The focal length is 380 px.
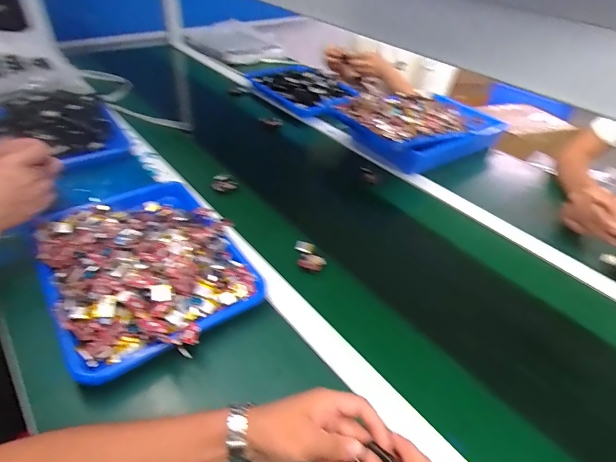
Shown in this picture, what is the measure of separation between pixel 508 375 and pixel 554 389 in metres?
0.075

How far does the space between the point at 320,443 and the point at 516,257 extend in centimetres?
56.3

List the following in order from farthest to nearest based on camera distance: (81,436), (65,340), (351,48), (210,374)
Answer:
(351,48) → (210,374) → (65,340) → (81,436)

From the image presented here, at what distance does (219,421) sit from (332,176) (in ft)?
2.366

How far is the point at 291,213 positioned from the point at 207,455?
715 mm

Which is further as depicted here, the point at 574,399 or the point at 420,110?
the point at 420,110

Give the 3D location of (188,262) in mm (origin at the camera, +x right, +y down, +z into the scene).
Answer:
(-160, 42, 506)

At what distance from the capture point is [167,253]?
0.506 metres

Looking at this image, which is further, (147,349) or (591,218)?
(591,218)

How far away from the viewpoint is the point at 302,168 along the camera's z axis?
38.61 inches

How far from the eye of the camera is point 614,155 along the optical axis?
4.049 ft

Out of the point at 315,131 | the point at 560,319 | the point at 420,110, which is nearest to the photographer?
the point at 560,319

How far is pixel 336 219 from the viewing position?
1056mm

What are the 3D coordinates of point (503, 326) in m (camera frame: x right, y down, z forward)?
(0.389, 0.190, 0.748)

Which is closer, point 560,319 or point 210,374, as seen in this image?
point 210,374

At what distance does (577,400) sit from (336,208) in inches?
25.85

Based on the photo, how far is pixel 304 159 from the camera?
0.975 meters

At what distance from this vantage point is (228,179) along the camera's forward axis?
0.747m

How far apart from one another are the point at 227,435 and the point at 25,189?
40.5cm

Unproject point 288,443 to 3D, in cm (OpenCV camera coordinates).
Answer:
(-1.8, 19.6, 34.7)

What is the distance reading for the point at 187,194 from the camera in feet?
2.277

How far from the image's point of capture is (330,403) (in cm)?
36.5

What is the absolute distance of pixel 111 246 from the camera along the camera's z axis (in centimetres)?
51.7
